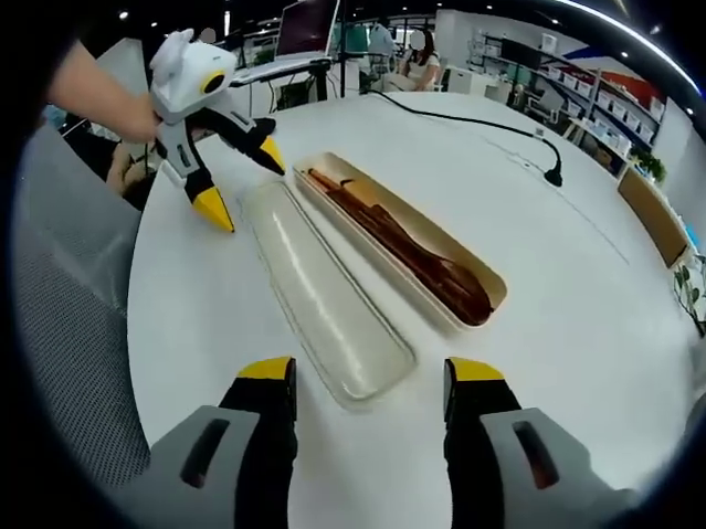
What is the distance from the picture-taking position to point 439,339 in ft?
0.461

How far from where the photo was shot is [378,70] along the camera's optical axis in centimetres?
209.9

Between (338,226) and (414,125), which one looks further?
(414,125)

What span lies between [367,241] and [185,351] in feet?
0.553

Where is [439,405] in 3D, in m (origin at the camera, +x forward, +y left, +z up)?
(0.114, -0.050, -0.085)

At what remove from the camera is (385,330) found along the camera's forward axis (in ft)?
0.480

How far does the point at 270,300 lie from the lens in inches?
6.39

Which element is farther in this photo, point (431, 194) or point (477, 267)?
point (431, 194)

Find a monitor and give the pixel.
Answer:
(307,25)

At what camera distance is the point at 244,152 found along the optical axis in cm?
21.7

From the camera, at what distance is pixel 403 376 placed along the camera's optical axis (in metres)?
0.127

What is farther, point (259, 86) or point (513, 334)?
point (259, 86)

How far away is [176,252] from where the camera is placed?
19.6cm

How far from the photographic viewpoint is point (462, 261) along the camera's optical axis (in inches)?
6.25

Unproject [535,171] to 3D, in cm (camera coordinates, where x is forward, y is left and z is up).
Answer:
(28.4, -30.9, 15.6)

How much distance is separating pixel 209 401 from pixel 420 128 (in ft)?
1.547

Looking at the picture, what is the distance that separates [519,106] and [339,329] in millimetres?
5088

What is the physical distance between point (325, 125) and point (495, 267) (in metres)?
0.370
